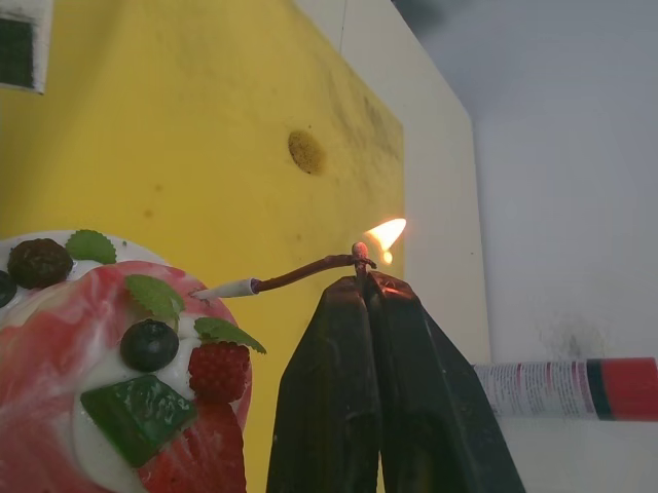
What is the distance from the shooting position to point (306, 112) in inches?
13.38

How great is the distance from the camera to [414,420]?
0.059 meters

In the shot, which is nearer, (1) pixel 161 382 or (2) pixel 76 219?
(1) pixel 161 382

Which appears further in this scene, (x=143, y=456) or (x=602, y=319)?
(x=602, y=319)

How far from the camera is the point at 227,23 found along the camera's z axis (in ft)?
0.945

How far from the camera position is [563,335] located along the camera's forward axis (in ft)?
1.762

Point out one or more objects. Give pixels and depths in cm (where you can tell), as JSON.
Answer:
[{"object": "flame", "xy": [388, 234]}, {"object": "match", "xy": [360, 250], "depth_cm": 12.6}]

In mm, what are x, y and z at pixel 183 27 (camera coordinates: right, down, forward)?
(-92, -137, 253)

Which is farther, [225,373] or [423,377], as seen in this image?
[225,373]

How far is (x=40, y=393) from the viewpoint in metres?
0.098

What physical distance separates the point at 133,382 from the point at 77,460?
0.020 m

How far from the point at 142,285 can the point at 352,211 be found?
25.9 cm

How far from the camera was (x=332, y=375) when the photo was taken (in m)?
0.062

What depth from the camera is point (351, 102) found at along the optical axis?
40.7 centimetres

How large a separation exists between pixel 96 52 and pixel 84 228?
0.093 m

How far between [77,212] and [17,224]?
0.077ft

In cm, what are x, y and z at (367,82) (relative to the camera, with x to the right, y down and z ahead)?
(4.3, -18.1, 45.4)

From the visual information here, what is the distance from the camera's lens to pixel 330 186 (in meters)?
0.343
